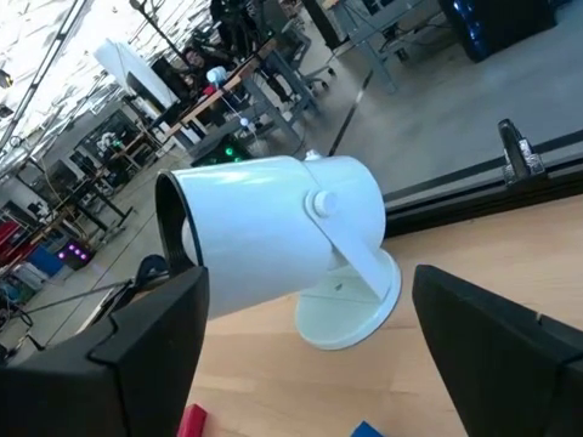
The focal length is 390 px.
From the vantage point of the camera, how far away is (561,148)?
1.548 m

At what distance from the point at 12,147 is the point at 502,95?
4924mm

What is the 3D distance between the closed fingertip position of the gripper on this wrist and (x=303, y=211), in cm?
15.2

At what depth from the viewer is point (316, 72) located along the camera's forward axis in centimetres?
458.8

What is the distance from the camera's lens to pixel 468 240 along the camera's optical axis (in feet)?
1.019

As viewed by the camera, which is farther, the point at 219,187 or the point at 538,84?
the point at 538,84

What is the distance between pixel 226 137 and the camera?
3.765 metres

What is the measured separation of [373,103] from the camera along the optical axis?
3181 millimetres

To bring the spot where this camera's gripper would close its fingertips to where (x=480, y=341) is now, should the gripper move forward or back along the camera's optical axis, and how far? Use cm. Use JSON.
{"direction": "back", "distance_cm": 3.1}

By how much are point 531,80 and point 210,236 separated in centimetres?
229.1

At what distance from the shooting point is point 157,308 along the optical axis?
0.253ft

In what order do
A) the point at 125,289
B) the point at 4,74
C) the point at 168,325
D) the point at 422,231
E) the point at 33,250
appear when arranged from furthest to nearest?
1. the point at 33,250
2. the point at 4,74
3. the point at 125,289
4. the point at 422,231
5. the point at 168,325

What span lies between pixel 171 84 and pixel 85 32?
4.640 feet

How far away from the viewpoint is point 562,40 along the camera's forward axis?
2.077m

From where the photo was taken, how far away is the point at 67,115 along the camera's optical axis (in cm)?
455.9

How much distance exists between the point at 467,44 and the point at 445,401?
9.032 feet

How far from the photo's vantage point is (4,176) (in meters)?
4.445

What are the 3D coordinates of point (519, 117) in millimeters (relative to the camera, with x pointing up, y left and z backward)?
(473, -1059, -1858)

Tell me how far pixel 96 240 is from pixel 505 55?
472.3 centimetres

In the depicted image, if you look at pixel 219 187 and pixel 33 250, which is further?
pixel 33 250

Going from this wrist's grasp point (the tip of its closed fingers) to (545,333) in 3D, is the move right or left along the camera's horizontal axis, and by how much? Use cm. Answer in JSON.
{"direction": "right", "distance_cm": 3.6}

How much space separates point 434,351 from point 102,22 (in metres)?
5.279

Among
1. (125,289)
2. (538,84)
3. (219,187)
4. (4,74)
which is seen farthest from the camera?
(4,74)

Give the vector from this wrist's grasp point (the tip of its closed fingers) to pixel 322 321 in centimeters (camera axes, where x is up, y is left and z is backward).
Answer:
(-7.0, -1.9, -23.0)

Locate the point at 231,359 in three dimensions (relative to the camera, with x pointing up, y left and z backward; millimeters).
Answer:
(-145, 62, -402)

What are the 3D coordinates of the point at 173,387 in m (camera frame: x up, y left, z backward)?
(-0.035, 0.024, -0.081)
